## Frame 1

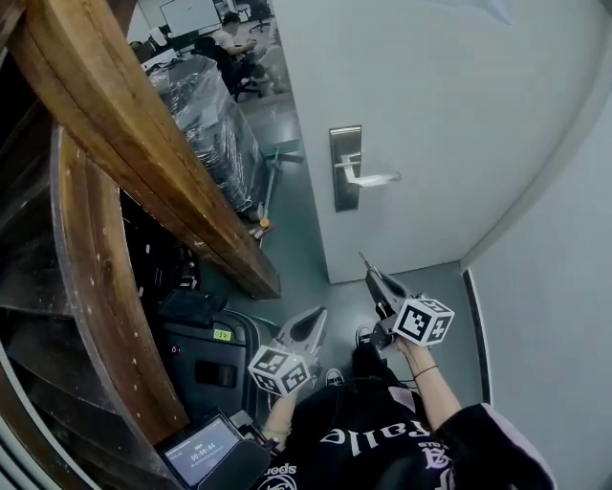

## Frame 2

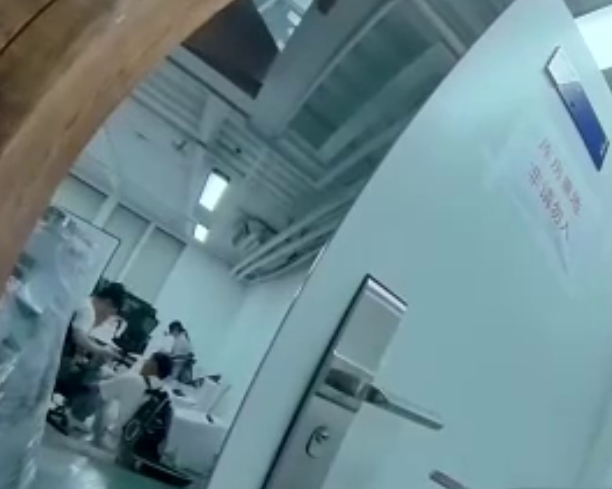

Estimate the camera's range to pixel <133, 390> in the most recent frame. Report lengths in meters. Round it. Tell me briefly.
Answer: I'd estimate 2.6m.
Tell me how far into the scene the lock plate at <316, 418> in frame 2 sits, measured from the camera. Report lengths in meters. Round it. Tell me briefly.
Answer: Approximately 0.4m.
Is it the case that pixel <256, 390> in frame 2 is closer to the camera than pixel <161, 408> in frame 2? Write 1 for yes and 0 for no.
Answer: 1
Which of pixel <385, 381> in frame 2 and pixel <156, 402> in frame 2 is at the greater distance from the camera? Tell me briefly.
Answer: pixel <156, 402> in frame 2
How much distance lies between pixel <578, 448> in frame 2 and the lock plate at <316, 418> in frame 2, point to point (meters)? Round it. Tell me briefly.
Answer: Roughly 0.7m in a straight line.
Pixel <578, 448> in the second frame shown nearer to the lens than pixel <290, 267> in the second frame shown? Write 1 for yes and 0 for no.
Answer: 1
